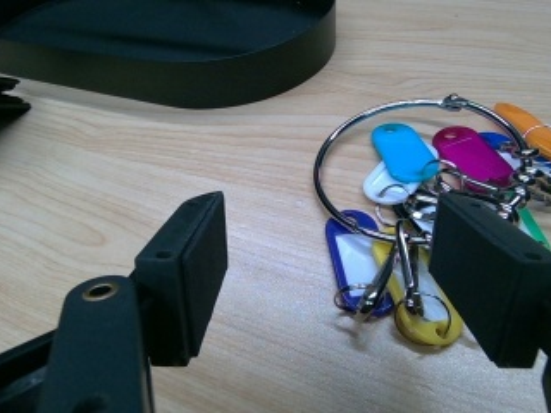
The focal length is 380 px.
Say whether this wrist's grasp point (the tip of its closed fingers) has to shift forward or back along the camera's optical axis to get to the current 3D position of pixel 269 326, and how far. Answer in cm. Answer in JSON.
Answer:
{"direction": "forward", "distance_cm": 2.1}

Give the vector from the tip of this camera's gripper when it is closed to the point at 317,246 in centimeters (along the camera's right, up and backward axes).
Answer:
(0.1, -1.0, -3.9)

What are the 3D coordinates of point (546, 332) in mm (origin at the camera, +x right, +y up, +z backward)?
(49, -23, -64)

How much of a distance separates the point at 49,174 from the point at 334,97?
160 mm

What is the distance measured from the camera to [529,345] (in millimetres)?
68

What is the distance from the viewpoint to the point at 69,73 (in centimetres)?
24.5

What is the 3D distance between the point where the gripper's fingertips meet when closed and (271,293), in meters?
0.042

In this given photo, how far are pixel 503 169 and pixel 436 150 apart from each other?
0.031m

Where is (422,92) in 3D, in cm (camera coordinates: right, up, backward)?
(8.5, 6.6, -21.1)

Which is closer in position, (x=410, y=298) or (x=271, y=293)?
(x=410, y=298)

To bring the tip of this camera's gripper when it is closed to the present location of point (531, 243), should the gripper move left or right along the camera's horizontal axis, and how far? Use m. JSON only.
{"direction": "right", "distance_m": 0.033}

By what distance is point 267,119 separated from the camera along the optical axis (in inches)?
8.27

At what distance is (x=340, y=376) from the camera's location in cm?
11.8

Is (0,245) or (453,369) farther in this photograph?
(0,245)

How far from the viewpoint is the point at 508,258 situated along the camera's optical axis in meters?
0.066

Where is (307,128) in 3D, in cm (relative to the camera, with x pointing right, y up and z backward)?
(1.7, 4.2, -20.1)

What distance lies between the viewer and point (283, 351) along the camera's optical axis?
0.126 meters

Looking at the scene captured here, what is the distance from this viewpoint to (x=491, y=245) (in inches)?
2.81

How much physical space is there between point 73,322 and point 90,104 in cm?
21.6

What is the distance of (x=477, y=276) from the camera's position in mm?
76

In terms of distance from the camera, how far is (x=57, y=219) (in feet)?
0.586

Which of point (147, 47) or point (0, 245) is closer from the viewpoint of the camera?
point (0, 245)

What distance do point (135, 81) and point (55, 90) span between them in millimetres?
72

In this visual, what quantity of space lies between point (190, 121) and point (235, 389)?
148 millimetres

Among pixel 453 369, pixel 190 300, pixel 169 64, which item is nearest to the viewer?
pixel 190 300

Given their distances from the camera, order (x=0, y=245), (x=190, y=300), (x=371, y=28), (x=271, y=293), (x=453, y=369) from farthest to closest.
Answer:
1. (x=371, y=28)
2. (x=0, y=245)
3. (x=271, y=293)
4. (x=453, y=369)
5. (x=190, y=300)

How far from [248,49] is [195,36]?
5.0cm
